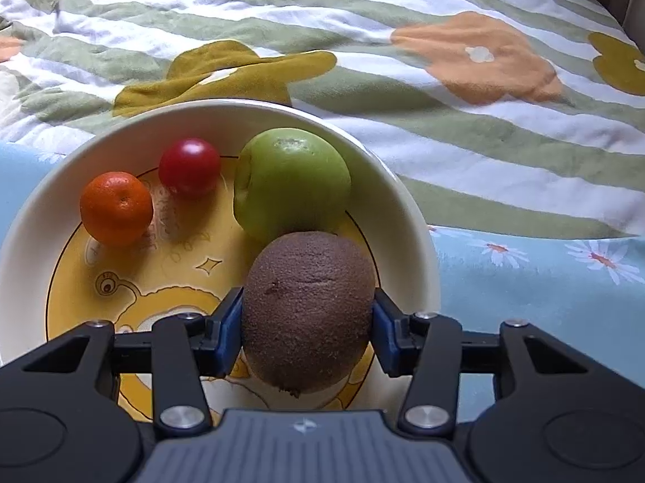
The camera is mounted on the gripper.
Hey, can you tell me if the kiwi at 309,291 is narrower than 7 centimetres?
Yes.
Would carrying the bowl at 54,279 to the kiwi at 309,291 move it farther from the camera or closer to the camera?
Closer.
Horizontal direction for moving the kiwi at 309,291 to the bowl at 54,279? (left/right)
Left.
